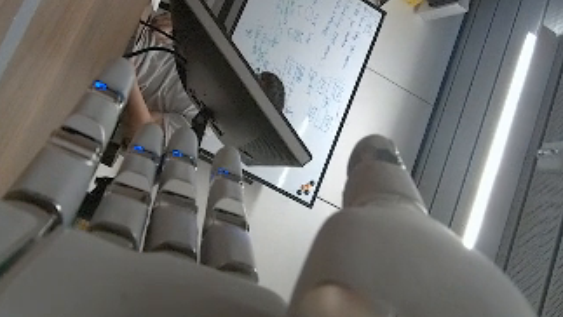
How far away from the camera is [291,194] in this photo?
83.62 inches

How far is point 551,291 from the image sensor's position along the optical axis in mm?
1515

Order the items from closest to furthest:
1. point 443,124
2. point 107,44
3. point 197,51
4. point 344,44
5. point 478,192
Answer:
1. point 107,44
2. point 197,51
3. point 478,192
4. point 344,44
5. point 443,124

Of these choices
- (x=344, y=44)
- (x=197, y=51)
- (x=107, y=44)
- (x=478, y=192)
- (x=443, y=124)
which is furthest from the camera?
(x=443, y=124)

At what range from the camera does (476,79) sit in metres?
2.430

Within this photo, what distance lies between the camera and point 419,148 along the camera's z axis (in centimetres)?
264.6

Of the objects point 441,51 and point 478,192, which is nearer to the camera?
point 478,192

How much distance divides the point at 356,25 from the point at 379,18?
5.97 inches

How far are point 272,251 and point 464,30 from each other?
1918 mm

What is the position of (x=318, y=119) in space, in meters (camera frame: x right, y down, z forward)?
(0.200, -0.204, 2.192)

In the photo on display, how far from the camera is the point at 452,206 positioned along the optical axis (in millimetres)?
2176

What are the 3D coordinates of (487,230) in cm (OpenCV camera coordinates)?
(91.8, 30.1, 181.2)

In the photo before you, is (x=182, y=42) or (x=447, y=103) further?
(x=447, y=103)

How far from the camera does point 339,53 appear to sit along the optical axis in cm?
224.8

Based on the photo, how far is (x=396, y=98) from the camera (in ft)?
8.628

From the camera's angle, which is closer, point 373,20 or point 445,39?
point 373,20

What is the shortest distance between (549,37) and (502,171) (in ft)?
2.202

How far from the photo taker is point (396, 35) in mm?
2666

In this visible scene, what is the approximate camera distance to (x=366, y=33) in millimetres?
2300

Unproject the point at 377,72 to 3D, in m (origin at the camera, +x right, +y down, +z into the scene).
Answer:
(0.625, -0.526, 2.611)

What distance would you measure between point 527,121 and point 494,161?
244mm

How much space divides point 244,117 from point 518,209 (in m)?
1.566

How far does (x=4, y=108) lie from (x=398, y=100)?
101.68 inches
